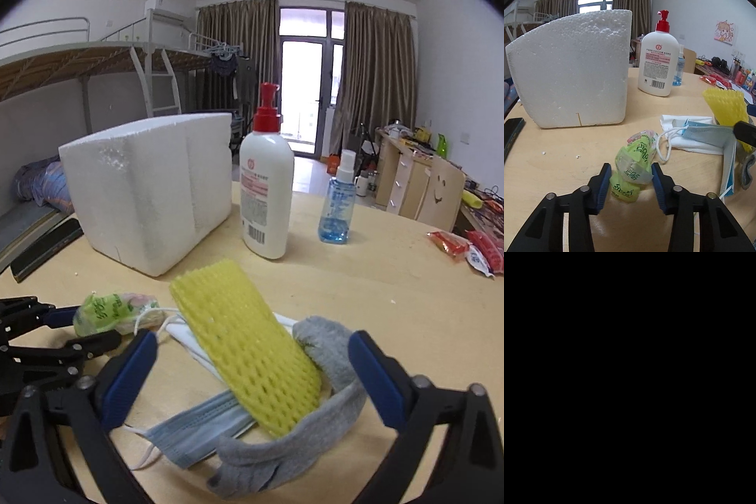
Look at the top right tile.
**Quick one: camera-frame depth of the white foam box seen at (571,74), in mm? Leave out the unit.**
120

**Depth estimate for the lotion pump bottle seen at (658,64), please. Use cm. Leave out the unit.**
21.2

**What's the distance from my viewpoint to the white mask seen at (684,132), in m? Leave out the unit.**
0.148

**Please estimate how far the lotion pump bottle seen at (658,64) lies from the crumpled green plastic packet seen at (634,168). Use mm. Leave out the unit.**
206

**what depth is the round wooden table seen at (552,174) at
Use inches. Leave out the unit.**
4.7

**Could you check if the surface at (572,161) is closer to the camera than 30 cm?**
yep

